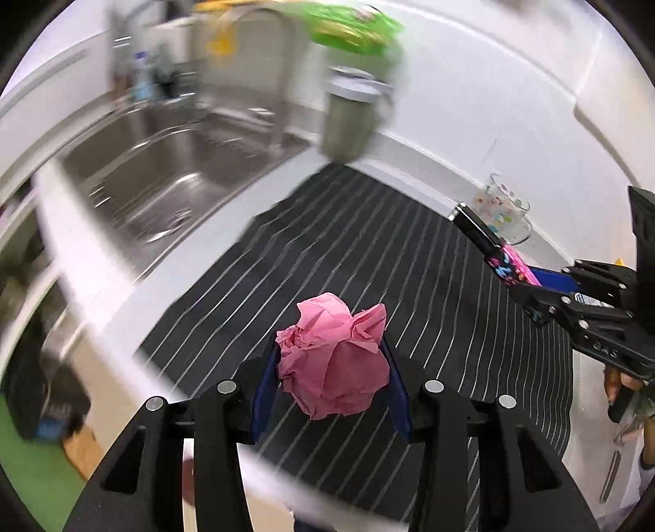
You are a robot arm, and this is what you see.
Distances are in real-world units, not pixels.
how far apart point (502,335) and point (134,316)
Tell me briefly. Around 47.3 cm, point to point.
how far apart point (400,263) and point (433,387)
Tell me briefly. Around 26.2 cm, point to point.
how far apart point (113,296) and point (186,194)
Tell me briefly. Around 36.7 cm, point to point.
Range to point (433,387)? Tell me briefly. 7.5 cm or so.
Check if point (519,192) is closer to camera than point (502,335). No.
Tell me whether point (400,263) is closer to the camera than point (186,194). Yes.
